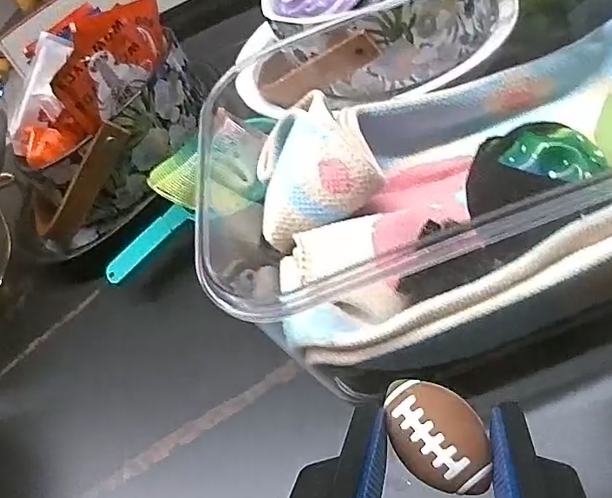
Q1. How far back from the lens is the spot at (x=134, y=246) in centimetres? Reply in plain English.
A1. From the lens, the spot at (x=134, y=246) is about 31.5 centimetres away.

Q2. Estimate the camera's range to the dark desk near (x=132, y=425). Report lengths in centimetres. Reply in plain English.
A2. The distance from the camera to the dark desk near (x=132, y=425) is 27.1 centimetres.

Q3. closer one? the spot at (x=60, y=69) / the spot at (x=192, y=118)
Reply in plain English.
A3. Looking at the spot at (x=60, y=69) and the spot at (x=192, y=118), the camera sits closer to the spot at (x=60, y=69).

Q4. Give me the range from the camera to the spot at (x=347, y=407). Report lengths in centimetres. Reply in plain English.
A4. The camera sees the spot at (x=347, y=407) at a depth of 22.6 centimetres.

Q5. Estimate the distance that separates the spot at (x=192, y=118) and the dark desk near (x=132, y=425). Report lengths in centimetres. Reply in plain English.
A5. The straight-line distance between the spot at (x=192, y=118) and the dark desk near (x=132, y=425) is 20.6 centimetres.

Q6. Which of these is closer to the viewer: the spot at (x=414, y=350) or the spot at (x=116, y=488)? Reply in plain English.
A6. Between the spot at (x=116, y=488) and the spot at (x=414, y=350), the nearer to the camera turns out to be the spot at (x=414, y=350).

